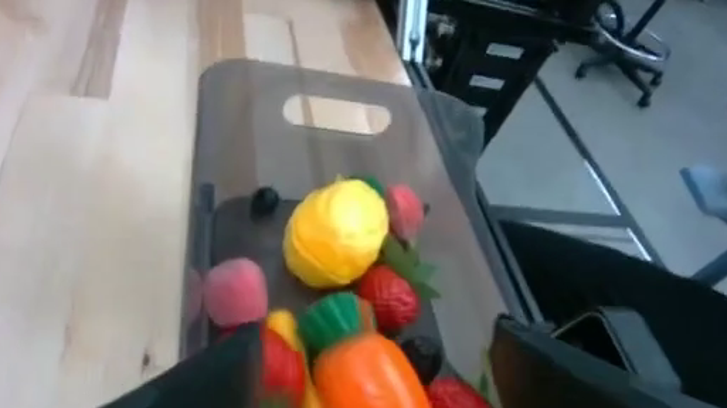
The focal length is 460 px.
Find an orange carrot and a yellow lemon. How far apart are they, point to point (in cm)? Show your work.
Orange carrot: pixel (373, 395), depth ≈ 17.3 cm
Yellow lemon: pixel (335, 234), depth ≈ 20.8 cm
Offset across the image ≈ 6.4 cm
Depth offset = 20.8 − 17.3 = 3.5 cm
Straight-line distance = √(offset across the image² + depth offset²) = √(6.4² + 3.5²) = 7.3 cm
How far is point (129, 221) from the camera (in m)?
0.246
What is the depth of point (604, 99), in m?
2.793
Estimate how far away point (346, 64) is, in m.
0.403
